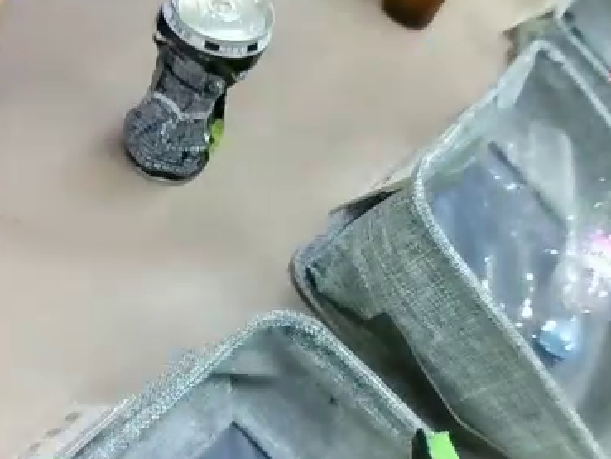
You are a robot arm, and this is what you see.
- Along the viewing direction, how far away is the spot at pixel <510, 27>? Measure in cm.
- Maybe 67.4 centimeters.
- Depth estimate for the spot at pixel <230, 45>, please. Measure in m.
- Its depth is about 0.278 meters.
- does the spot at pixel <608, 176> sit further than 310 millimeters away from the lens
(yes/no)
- Yes
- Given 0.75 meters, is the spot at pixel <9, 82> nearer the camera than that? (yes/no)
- Yes
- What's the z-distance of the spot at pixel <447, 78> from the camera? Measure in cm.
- Estimated at 55.8 centimeters.
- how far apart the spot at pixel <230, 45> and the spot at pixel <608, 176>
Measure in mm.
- They're about 369 millimeters apart.
